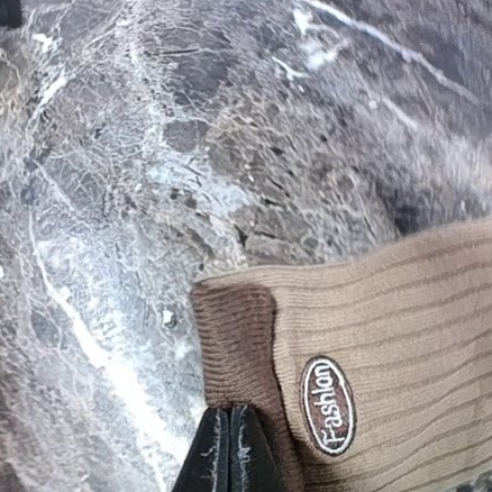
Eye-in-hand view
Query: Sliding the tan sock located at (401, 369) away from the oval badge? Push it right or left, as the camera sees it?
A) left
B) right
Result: B
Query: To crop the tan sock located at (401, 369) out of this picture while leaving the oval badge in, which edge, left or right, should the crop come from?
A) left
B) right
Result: B
